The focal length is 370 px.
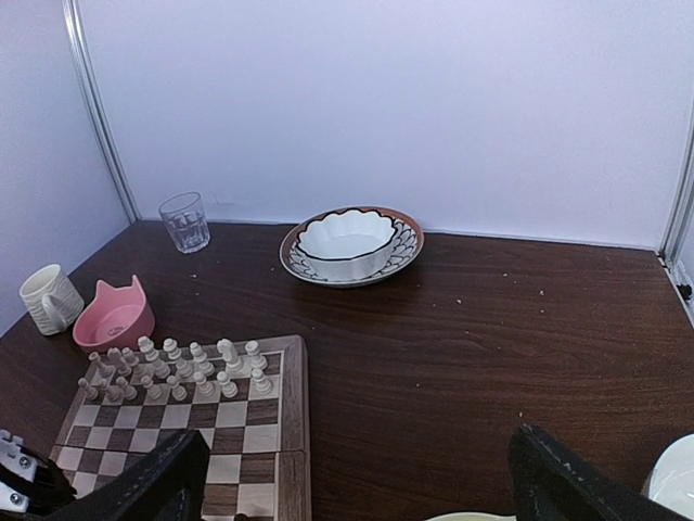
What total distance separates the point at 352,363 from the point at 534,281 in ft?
0.871

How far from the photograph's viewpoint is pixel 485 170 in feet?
1.752

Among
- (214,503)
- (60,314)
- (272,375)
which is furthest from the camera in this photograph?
(60,314)

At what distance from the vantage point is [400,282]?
492 millimetres

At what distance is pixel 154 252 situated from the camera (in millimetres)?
662

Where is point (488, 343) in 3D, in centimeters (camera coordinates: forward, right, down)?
(38.1, 15.1, 9.5)

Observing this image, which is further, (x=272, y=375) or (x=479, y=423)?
(x=272, y=375)

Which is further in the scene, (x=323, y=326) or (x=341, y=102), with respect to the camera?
(x=341, y=102)

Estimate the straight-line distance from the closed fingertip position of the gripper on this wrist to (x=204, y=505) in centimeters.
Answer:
23.7

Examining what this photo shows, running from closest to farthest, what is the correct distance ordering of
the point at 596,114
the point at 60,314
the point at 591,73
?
the point at 591,73 < the point at 596,114 < the point at 60,314

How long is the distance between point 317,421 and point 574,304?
33.8 centimetres

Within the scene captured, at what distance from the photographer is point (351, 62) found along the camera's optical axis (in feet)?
1.672

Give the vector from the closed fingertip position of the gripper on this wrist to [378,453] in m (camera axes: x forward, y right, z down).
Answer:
(0.200, 0.022, 0.117)

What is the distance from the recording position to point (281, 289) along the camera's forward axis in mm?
513

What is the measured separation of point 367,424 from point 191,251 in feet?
1.566

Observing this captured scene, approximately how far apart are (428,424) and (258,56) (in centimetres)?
58.9

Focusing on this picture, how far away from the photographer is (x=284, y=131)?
608 millimetres

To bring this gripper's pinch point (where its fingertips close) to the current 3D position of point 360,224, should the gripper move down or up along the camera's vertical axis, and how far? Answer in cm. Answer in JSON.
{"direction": "up", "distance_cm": 10.4}

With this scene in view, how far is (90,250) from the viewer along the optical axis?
2.474 feet

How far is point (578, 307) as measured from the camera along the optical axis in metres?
0.399

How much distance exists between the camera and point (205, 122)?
644mm

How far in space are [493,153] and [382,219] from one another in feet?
0.656

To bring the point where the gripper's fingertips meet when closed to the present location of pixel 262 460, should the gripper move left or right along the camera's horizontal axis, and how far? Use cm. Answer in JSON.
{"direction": "left", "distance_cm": 7.6}

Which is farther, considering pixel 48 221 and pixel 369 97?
pixel 48 221

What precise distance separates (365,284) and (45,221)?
2.402 feet

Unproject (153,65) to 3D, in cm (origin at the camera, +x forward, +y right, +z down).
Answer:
(60.8, -40.6, -39.1)

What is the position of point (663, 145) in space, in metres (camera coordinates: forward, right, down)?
(0.405, 0.475, -0.170)
